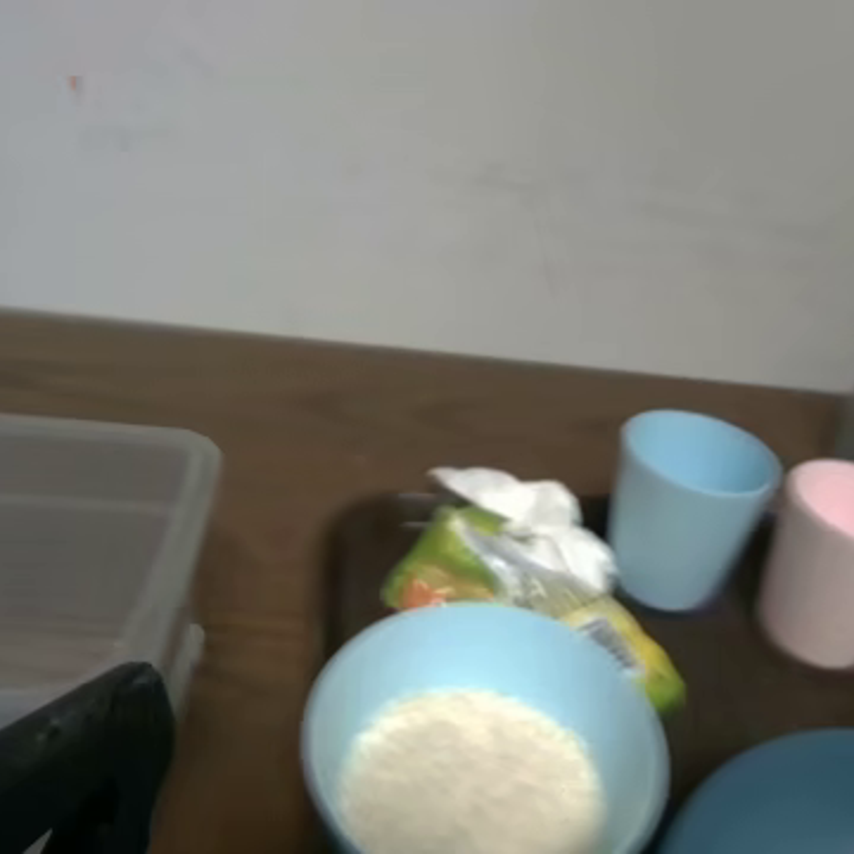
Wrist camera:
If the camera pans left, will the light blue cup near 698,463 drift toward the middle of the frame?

no

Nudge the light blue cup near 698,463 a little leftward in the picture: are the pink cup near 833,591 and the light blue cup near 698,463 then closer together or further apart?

further apart

